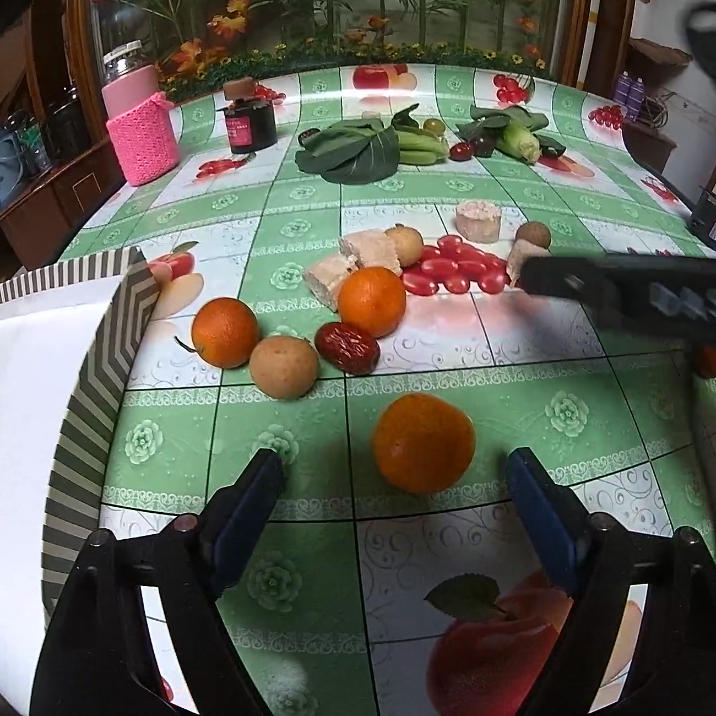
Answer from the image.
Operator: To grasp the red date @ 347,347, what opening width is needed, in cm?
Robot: Around 1.8 cm across.
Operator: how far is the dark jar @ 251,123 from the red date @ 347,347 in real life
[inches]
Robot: My estimate is 12.4 in.
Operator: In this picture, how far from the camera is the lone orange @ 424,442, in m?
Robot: It's 0.099 m away.
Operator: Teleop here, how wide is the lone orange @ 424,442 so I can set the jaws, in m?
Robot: That'd be about 0.033 m.
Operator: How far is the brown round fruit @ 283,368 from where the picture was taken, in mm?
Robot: 121 mm, roughly.
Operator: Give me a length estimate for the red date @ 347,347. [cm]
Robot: Estimated 2.8 cm.
